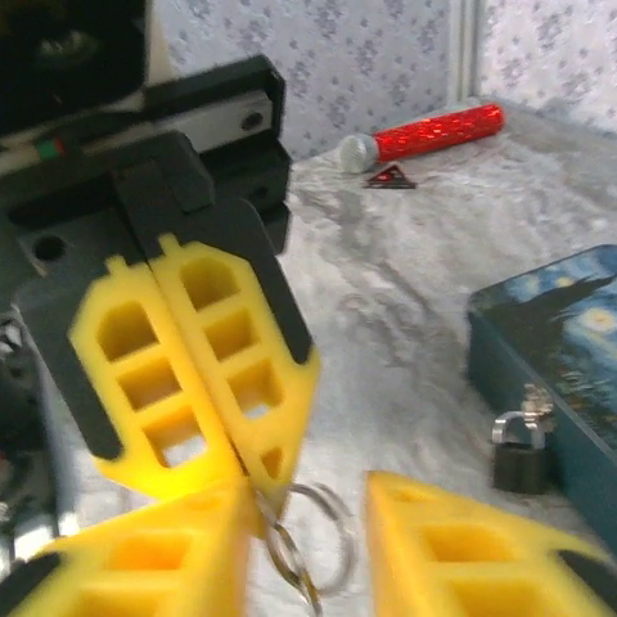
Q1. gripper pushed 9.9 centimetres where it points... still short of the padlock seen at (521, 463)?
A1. yes

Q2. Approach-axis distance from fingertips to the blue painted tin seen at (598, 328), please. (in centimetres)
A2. 20.1 centimetres

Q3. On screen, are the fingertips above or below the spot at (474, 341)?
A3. below

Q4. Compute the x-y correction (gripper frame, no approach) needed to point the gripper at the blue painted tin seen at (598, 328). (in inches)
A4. 7.0 inches right, 2.8 inches down

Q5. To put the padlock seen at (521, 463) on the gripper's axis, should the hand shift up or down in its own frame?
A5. down

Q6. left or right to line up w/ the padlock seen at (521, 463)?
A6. right

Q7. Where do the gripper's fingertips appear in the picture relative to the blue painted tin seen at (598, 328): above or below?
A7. below

